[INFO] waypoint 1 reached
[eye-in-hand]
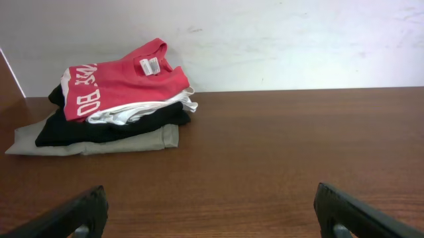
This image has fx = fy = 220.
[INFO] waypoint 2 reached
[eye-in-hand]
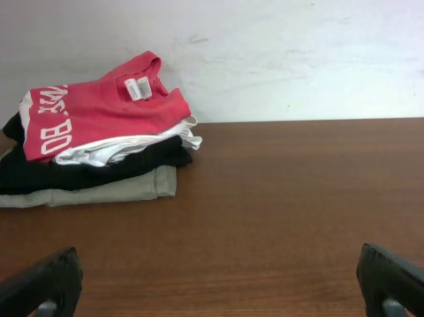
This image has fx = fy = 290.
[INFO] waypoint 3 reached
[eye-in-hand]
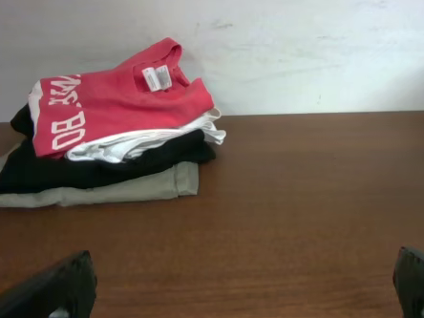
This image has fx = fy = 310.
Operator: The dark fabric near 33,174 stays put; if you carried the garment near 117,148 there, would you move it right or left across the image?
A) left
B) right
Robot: A
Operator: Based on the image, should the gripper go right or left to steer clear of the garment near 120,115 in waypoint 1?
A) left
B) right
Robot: B
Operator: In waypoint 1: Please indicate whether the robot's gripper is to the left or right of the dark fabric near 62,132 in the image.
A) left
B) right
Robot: B
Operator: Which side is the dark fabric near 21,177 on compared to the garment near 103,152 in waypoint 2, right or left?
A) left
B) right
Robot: A
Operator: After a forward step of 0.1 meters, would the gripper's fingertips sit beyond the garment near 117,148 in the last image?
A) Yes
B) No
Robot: B
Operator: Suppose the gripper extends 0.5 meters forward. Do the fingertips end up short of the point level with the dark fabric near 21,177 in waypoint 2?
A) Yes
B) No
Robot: B
